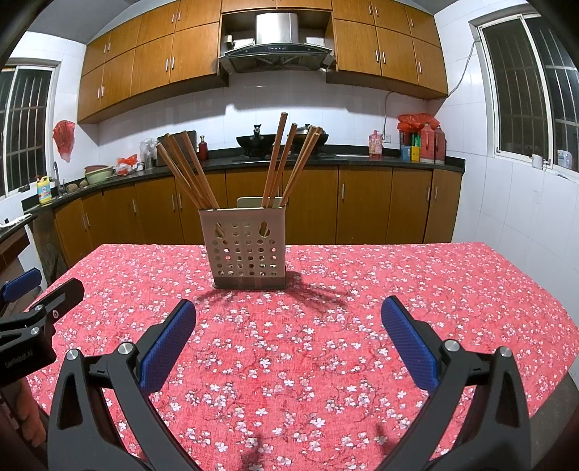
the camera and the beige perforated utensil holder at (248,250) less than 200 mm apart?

No.

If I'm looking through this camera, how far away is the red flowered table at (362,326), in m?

0.282 m.

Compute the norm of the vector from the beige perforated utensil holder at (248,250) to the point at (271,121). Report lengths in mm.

1792 mm.

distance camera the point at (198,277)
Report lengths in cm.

40.5 cm.

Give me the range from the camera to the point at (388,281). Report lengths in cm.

38.4 cm.

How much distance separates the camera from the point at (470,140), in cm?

128.2 cm.

